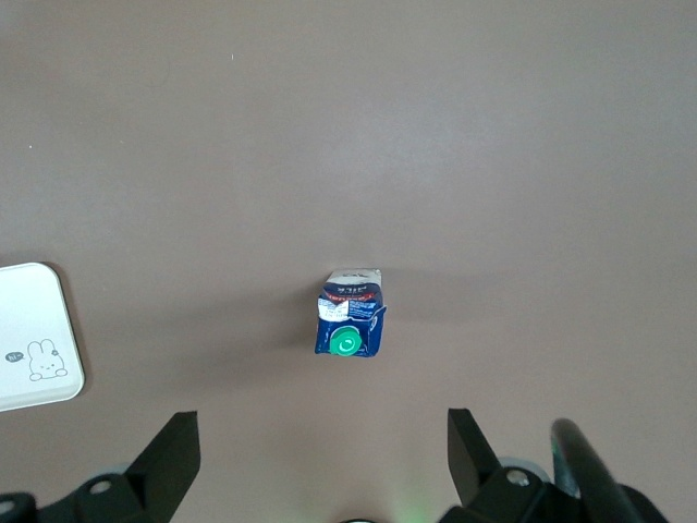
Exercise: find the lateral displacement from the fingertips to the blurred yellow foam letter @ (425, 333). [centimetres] not in this picture
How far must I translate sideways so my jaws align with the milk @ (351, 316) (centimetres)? right 1.4
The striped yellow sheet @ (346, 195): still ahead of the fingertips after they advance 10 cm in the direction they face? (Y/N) no striped yellow sheet in this image
